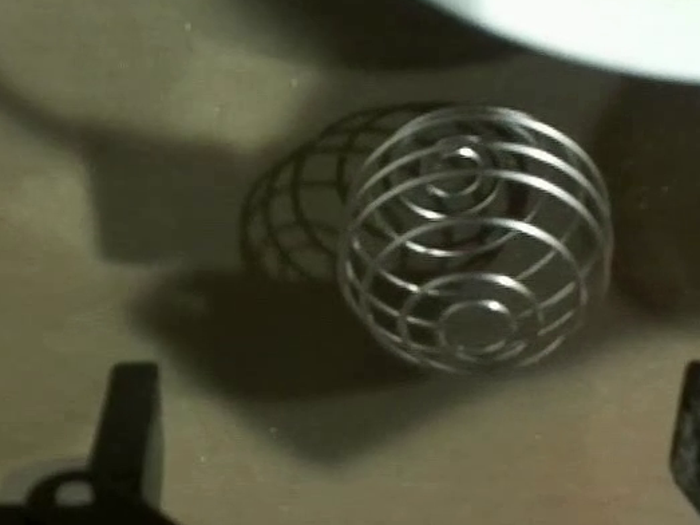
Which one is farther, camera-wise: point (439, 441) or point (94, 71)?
point (439, 441)
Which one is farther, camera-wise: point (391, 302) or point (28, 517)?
point (391, 302)
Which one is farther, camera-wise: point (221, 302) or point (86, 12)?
point (221, 302)
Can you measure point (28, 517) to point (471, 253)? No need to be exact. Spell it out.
one hundred thirty-nine millimetres
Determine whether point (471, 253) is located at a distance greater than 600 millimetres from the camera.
nope
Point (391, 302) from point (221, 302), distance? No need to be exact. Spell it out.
forty-two millimetres
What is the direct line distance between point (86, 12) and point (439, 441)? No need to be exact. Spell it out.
one hundred forty-five millimetres
